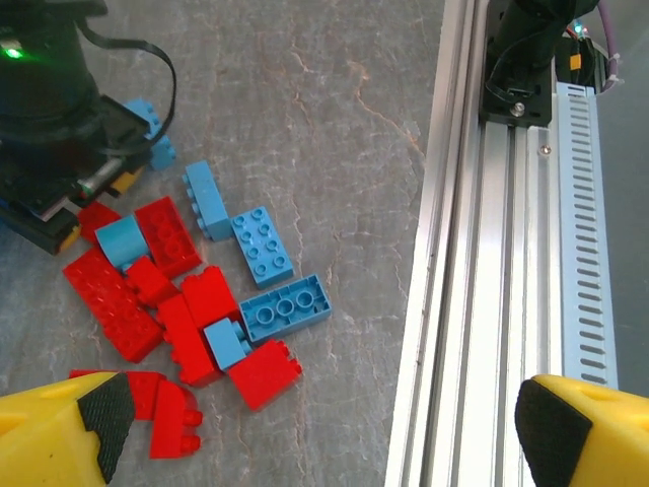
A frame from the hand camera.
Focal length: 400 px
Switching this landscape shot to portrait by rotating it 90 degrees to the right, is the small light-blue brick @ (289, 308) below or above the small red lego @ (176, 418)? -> below
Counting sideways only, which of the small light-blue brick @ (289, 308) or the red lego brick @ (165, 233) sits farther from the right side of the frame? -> the red lego brick
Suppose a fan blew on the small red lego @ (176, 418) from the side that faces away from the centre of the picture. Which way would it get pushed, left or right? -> right
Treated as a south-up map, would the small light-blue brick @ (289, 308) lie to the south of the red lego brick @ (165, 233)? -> no
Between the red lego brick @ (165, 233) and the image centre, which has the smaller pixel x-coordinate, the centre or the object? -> the object
